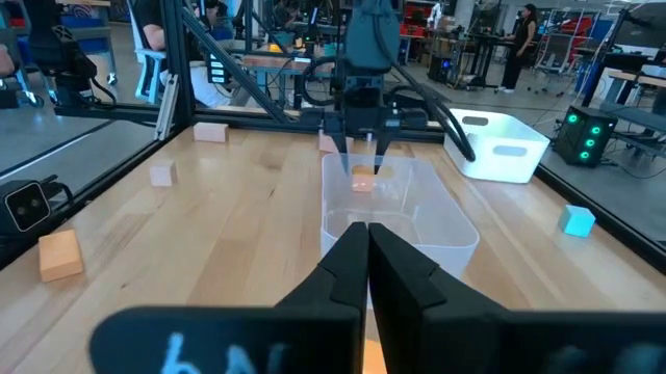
What do the fingertips have to move, sideways, up/down and forward/back, to reach the orange block near 60,261? Roughly is fine. Left by 269 millimeters / down by 123 millimeters / forward by 173 millimeters.
